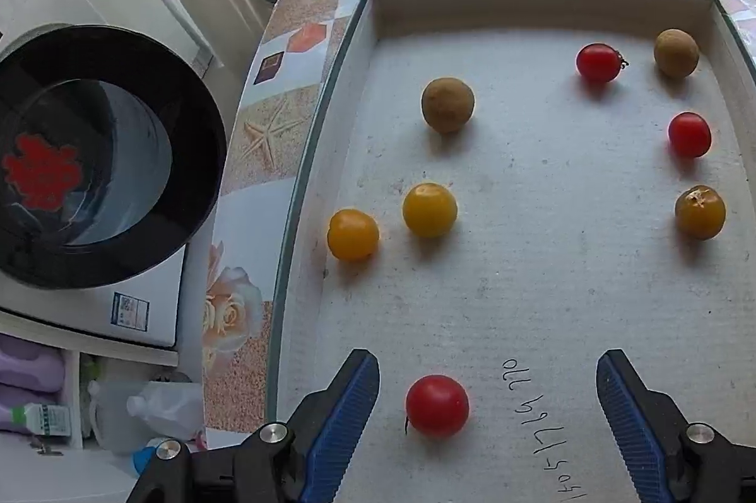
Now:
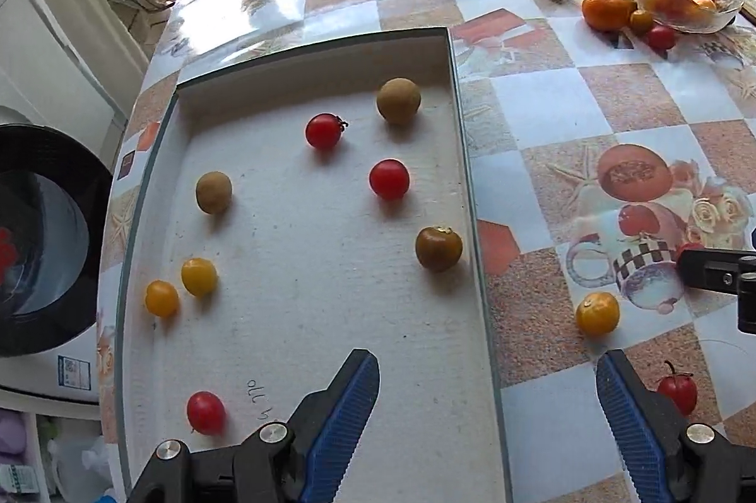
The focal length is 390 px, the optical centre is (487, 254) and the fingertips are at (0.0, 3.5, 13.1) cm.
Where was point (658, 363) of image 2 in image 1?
out of view
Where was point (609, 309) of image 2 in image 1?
out of view
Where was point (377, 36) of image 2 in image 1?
out of view
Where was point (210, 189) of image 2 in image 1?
[451, 96]
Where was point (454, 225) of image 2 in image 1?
[742, 197]
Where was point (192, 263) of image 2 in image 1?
[425, 190]
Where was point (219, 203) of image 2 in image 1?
[457, 118]
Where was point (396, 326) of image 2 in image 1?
[702, 299]
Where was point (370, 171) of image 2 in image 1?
[670, 120]
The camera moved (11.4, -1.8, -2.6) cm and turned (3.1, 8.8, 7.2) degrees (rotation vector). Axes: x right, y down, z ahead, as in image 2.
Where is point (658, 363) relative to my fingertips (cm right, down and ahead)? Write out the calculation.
In image 1: out of view, so can't triangulate
Depth ≈ 18.8 cm
Right of the camera ≈ 9.1 cm
Down from the camera ≈ 5.8 cm
Offset = (right, down, depth) − fingertips = (9.1, 5.8, 18.8) − (0.0, 3.5, 13.1) = (9.1, 2.3, 5.7) cm
Would closing now pinch that exact spot? no
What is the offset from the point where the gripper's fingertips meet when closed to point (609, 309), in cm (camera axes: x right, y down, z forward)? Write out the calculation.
In image 1: out of view, so can't triangulate
Depth ≈ 17.8 cm
Right of the camera ≈ 5.8 cm
Down from the camera ≈ 2.7 cm
Offset = (right, down, depth) − fingertips = (5.8, 2.7, 17.8) − (0.0, 3.5, 13.1) = (5.8, -0.8, 4.7) cm
Would closing now pinch that exact spot? no
